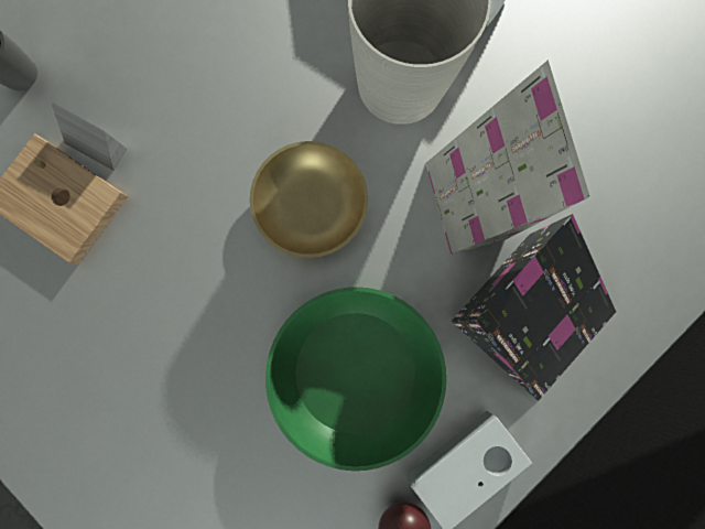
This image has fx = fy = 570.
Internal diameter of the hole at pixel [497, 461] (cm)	2.3
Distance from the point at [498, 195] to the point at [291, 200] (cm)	18.2
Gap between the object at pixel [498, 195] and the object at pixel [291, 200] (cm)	6.3
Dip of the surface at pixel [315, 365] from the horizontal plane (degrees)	0
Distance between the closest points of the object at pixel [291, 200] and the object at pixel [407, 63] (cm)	4.7
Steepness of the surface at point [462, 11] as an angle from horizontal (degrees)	86
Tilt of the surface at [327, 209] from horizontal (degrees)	0
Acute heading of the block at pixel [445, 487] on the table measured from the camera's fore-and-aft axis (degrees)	48
